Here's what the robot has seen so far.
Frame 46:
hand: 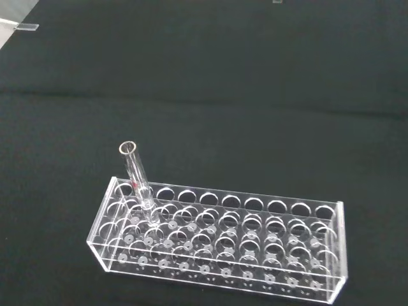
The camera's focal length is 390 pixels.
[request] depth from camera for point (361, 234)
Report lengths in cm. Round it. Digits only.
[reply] 46
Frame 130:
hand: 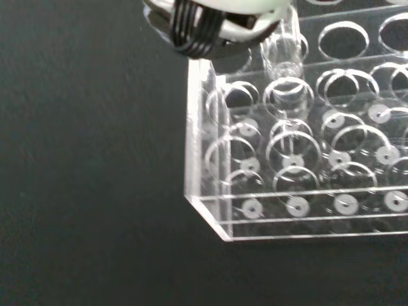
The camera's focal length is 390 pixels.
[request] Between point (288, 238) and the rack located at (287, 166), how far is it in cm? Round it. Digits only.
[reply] 4
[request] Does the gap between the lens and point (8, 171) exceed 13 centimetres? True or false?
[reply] true
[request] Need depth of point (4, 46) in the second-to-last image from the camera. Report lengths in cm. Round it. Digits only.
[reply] 73
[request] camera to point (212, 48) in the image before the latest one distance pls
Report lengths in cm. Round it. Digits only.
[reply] 69
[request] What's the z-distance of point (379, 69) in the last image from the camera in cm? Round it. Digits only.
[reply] 23
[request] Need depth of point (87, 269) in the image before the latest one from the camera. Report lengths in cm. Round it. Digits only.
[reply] 45
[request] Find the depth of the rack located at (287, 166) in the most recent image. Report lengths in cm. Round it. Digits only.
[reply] 22
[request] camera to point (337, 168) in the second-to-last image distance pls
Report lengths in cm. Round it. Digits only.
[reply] 52
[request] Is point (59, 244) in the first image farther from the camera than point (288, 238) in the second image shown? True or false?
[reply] true
